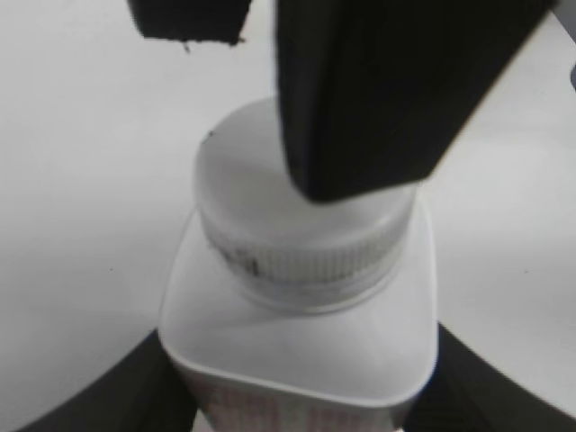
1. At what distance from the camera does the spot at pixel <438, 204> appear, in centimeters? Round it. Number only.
19
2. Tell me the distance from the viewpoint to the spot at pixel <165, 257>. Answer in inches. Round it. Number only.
7
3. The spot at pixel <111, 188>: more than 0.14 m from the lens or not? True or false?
True
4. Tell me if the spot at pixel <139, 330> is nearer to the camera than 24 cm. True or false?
True
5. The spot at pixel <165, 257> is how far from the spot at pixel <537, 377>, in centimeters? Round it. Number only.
14
